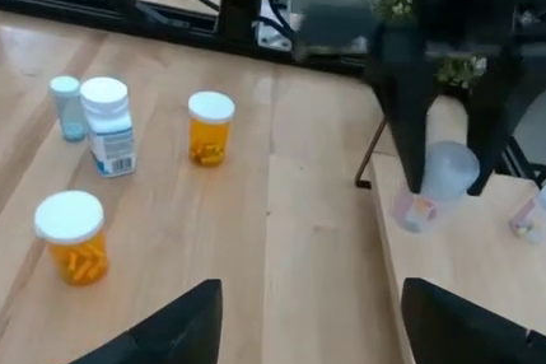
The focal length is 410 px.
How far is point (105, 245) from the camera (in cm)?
32.1
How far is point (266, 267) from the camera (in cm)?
37.1
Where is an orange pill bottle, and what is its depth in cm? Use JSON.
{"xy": [70, 210], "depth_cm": 29.1}
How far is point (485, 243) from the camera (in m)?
0.376
